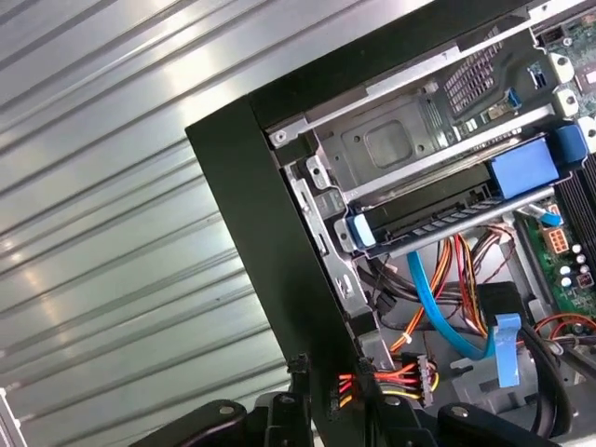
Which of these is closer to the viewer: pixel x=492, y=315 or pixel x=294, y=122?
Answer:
pixel x=492, y=315
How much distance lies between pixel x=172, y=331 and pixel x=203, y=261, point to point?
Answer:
~83 mm
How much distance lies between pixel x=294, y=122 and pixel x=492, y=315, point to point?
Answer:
~119 mm
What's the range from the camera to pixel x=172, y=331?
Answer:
~380 mm
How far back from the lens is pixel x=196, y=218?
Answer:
~367 mm
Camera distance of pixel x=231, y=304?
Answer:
~370 mm
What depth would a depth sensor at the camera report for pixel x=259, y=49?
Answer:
~343 mm
